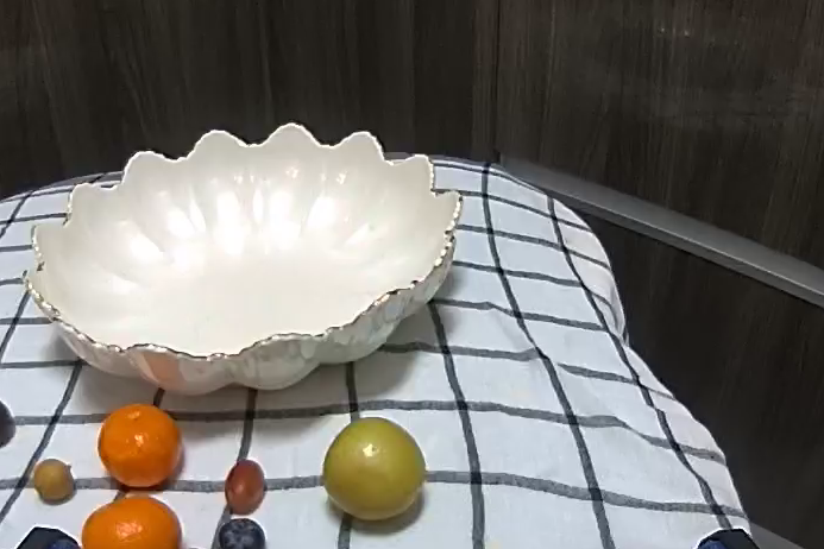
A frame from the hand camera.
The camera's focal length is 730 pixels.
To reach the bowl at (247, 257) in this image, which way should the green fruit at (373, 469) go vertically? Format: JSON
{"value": "up"}

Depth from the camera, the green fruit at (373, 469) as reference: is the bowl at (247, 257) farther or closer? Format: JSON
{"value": "farther"}

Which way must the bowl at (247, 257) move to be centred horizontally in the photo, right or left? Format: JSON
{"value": "right"}

